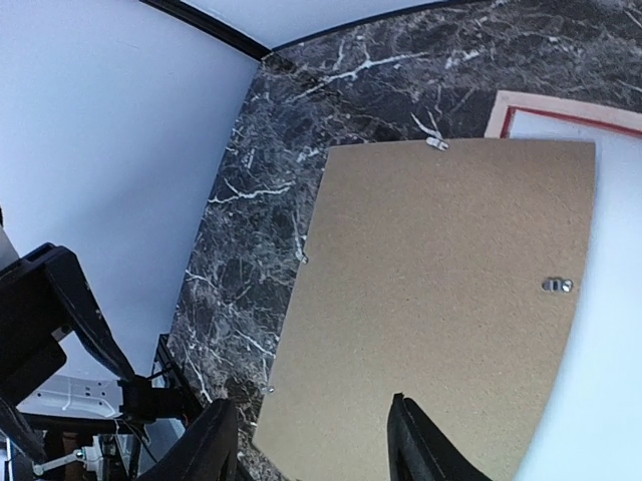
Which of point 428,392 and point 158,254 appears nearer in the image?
point 428,392

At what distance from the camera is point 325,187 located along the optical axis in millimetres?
439

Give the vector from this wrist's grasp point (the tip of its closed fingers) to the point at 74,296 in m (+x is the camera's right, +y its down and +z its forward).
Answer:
(-0.120, -0.024, 0.050)

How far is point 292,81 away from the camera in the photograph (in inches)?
22.39

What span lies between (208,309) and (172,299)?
20.0cm

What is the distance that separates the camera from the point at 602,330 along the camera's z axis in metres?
0.18

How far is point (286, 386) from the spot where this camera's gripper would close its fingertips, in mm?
345

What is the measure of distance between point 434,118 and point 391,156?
6.5 centimetres

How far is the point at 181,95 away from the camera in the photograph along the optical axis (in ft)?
2.17

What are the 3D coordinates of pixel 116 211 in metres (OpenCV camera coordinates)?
(-0.407, -0.061, 0.638)

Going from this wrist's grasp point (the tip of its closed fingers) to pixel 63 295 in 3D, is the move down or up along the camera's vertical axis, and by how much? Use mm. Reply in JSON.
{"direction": "up", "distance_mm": 25}

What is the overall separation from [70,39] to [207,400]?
2.438 feet

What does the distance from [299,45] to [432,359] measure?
583mm

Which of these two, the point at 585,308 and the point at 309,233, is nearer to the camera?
the point at 585,308

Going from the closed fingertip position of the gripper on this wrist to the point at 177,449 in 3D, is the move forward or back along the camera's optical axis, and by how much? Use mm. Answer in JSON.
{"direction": "back", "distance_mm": 29}

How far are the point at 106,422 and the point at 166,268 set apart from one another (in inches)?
17.94

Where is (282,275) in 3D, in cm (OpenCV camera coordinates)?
(-4.0, 4.6, 46.6)

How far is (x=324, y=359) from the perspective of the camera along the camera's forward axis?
1.235ft

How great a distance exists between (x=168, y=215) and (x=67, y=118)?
1.001 feet

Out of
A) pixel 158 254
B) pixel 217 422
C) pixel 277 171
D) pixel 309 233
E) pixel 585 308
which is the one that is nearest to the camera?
pixel 217 422

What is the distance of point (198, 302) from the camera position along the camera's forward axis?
25.26 inches

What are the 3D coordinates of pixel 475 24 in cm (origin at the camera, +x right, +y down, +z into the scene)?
(18.9, -25.0, 31.1)

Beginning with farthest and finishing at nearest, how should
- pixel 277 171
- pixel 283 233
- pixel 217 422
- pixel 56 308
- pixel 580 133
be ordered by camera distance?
pixel 277 171, pixel 283 233, pixel 580 133, pixel 56 308, pixel 217 422

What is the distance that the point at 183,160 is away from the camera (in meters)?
0.70

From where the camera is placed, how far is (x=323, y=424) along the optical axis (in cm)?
35.4

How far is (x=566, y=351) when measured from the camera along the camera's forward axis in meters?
0.20

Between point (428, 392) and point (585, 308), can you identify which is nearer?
point (585, 308)
